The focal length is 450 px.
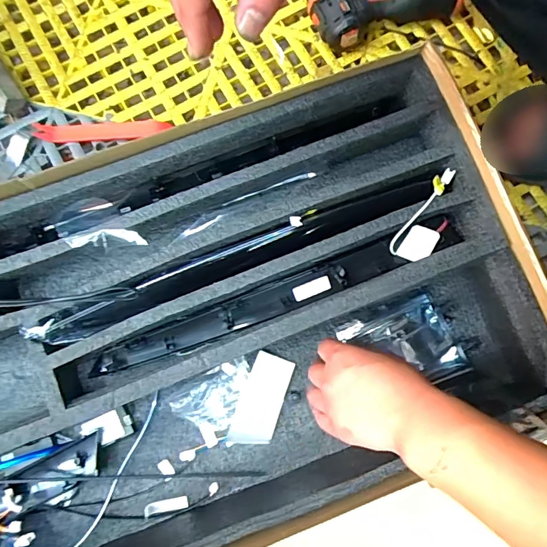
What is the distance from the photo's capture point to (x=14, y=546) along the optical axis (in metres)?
0.45

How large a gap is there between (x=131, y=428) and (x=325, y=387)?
9.50 inches

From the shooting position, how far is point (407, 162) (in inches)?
18.74

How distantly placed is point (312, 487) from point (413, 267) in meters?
0.24

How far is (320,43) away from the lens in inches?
25.07

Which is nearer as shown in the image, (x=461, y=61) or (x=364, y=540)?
(x=364, y=540)

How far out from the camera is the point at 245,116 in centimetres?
47.3

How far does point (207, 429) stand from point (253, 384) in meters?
0.07

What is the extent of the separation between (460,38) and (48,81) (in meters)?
0.60

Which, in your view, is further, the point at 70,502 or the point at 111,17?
the point at 111,17

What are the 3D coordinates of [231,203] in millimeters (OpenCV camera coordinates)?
(-48, -79, 503)

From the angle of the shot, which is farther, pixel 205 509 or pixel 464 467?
pixel 205 509

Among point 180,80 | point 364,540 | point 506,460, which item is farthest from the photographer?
point 180,80

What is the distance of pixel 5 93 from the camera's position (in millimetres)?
598

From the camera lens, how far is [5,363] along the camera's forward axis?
1.592 ft

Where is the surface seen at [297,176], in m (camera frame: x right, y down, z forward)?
(0.026, -0.105, 0.484)

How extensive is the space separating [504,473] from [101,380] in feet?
1.28

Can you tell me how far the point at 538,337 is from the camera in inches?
17.46

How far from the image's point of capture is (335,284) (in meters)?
0.48

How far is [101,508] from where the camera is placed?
494 mm

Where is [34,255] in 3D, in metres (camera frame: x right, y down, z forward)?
(-0.236, -0.018, 0.442)

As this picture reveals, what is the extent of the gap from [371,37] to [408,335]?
1.425ft

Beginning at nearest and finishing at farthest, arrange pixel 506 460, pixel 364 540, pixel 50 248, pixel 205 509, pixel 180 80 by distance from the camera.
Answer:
pixel 506 460 → pixel 50 248 → pixel 205 509 → pixel 364 540 → pixel 180 80
